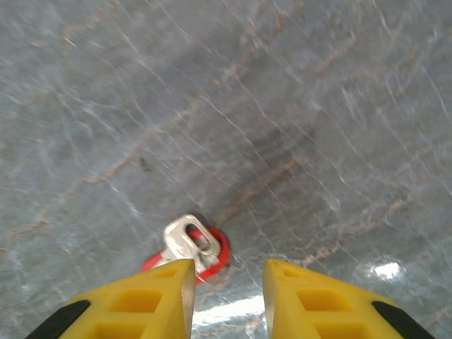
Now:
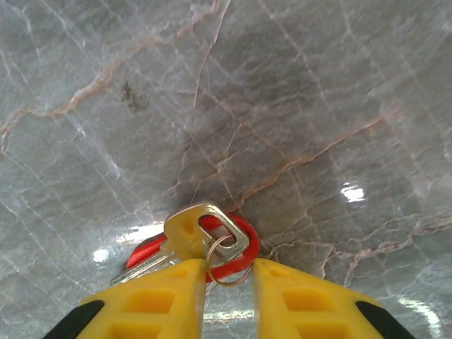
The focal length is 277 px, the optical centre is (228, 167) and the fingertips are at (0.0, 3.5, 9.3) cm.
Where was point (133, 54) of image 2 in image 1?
[146, 141]
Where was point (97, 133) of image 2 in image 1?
[124, 190]
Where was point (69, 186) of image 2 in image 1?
[105, 228]
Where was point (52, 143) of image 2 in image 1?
[97, 199]
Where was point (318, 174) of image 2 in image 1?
[264, 202]
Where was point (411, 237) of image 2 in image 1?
[338, 243]
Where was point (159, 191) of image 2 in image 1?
[162, 224]
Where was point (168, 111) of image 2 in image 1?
[166, 171]
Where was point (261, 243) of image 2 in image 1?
[234, 257]
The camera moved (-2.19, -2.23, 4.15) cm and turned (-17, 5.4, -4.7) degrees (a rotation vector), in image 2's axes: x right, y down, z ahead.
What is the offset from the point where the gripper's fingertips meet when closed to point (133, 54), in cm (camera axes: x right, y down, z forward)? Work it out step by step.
Match in image 1: (146, 141)
Lens distortion: small
Corrected for the turn = (146, 141) rotated by (17, -5.4, 4.7) degrees = (115, 42)
Shift in x = 115 − 133 = -18 px
Pixels from centre = 115 − 228 = -113 px
Depth = (focal length × move right − pixels from centre × move ahead) ÷ shift = (277 × (-2.19) − (-113) × 4.15) ÷ (-18) = (-606.63 − (-468.95)) ÷ (-18) = -137.68 ÷ (-18) = 7.6 cm
Right of the camera = (x − centre x) × depth ÷ focal length = (133 − 228) × 7.6 ÷ 277 = -2.6 cm
Down from the camera = (y − centre y) × depth ÷ focal length = (54 − 167) × 7.6 ÷ 277 = -3.1 cm
From the fingertips = (right, down, depth) − fingertips = (-2.6, -3.1, 7.6) − (0.0, 3.5, 9.3) = (-2.6, -6.6, -1.7) cm
Is that point where the fingertips would close? no
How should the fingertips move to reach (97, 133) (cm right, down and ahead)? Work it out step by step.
Match in image 1: (124, 190)
Lens distortion: small
Corrected for the turn = (124, 190) rotated by (17, -5.4, 4.7) degrees = (92, 96)
Shift in y = 96 − 133 = -37 px
Pixels from centre = 96 − 167 = -71 px
Depth = (focal length × move down − pixels from centre × move ahead) ÷ shift = (277 × (-2.23) − (-71) × 4.15) ÷ (-37) = (-617.71 − (-294.65)) ÷ (-37) = -323.06 ÷ (-37) = 8.7 cm
Right of the camera = (x − centre x) × depth ÷ focal length = (97 − 228) × 8.7 ÷ 277 = -4.1 cm
Down from the camera = (y − centre y) × depth ÷ focal length = (133 − 167) × 8.7 ÷ 277 = -1.1 cm
From the fingertips = (right, down, depth) − fingertips = (-4.1, -1.1, 8.7) − (0.0, 3.5, 9.3) = (-4.1, -4.6, -0.6) cm
Is that point where the fingertips would close? no
